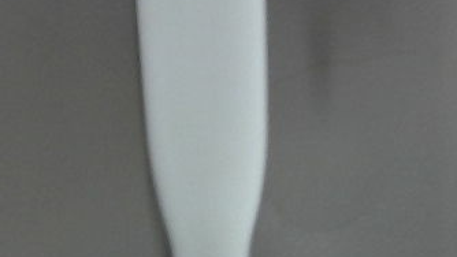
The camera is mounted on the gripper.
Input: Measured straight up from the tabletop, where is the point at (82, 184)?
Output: Its height is 0.0 centimeters.
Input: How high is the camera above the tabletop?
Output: The camera is at 24.3 centimeters.
